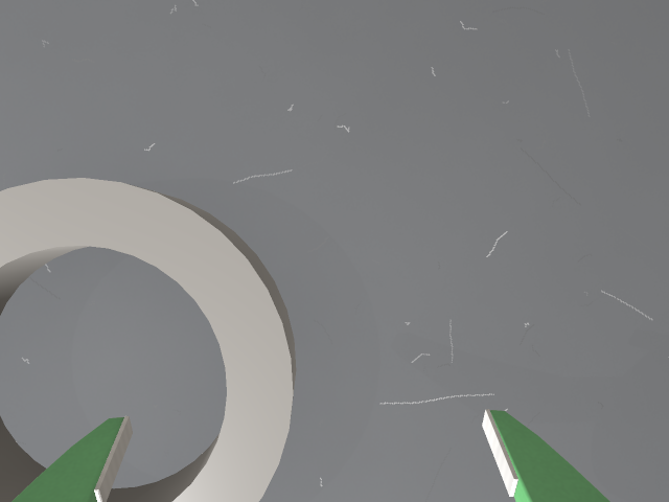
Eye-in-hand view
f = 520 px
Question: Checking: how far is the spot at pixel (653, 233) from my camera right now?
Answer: 164 mm

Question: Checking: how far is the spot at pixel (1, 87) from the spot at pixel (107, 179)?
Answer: 41 mm

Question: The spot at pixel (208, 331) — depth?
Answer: 160 mm

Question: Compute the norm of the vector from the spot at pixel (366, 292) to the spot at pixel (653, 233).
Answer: 94 mm

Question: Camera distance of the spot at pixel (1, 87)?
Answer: 155 mm

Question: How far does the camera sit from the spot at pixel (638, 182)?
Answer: 163 mm

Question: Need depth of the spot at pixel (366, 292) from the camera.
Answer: 161 mm

